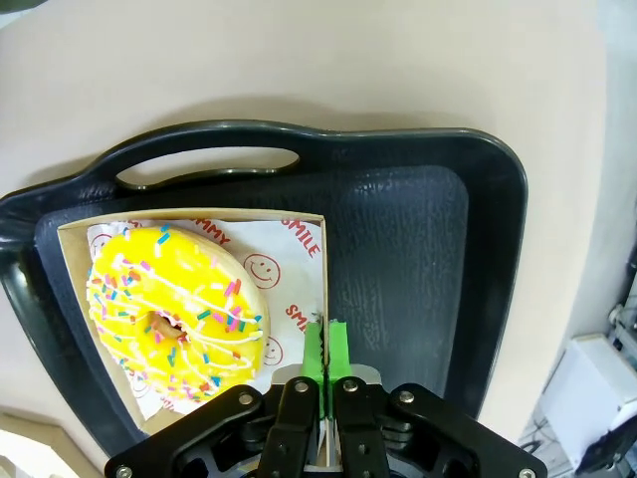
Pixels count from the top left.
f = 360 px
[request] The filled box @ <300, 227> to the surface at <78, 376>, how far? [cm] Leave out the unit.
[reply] 19.9
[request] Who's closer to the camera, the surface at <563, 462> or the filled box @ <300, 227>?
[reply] filled box @ <300, 227>
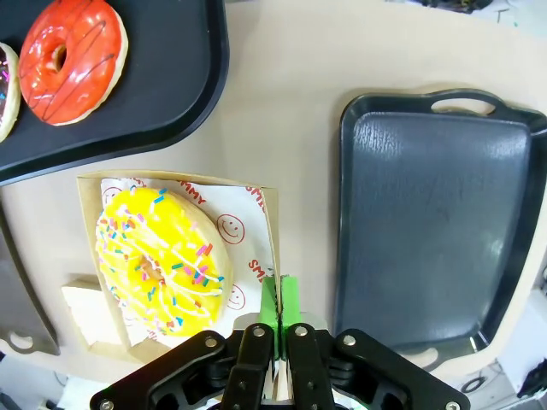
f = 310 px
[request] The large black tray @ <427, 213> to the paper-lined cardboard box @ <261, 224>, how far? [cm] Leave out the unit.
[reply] 26.2
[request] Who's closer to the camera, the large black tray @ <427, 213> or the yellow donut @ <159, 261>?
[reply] yellow donut
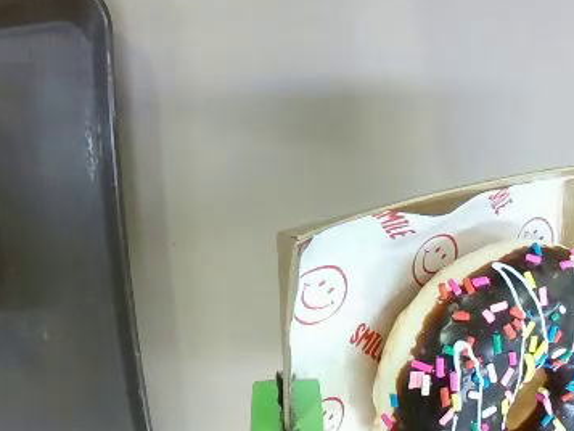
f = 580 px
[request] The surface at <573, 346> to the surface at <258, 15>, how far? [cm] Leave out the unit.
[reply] 23.0
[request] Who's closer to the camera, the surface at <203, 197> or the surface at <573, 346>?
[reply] surface at <573, 346>
